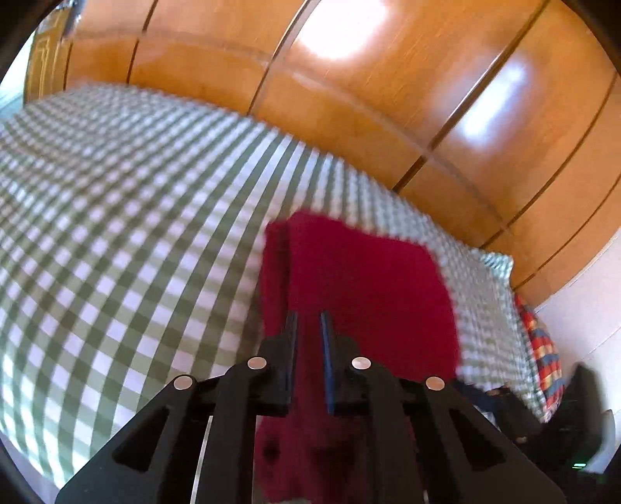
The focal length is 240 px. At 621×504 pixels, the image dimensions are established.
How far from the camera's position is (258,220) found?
27.2cm

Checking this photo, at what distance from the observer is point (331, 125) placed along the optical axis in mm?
488

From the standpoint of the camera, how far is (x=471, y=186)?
0.530m

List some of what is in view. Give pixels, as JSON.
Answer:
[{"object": "red garment", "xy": [361, 287]}]

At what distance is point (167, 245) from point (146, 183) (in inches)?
3.78

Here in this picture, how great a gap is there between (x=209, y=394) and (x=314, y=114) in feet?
1.830

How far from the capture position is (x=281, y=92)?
441 millimetres

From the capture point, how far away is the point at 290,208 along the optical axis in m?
0.314

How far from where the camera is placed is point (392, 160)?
0.529 m

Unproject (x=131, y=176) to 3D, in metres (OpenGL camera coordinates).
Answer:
(-0.213, 0.097, -0.212)

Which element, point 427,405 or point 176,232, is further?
point 176,232

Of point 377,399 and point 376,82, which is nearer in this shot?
point 377,399

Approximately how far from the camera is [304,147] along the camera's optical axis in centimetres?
44.6

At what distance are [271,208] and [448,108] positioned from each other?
482 millimetres

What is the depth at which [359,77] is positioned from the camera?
1.305 feet

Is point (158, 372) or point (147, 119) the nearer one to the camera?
point (158, 372)

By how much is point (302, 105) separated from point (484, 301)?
649 millimetres

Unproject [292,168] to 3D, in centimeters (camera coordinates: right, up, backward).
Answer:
(-3.0, 14.9, -37.8)
